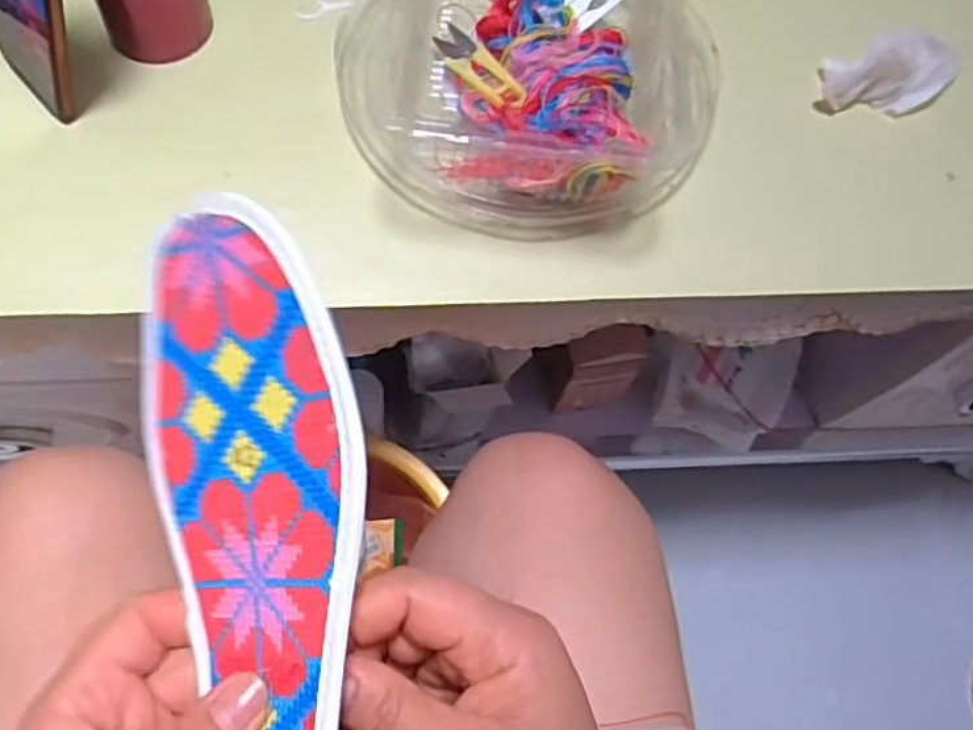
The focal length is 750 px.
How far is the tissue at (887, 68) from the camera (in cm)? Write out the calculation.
Edges: (817, 110), (954, 50)
True size ≈ 9.3 cm
Apparent size = √((954 - 817)² + (110 - 50)²) = 150 px
Depth = focal length × true size / apparent size = 750 × 9.3 / 150 = 46.5 cm
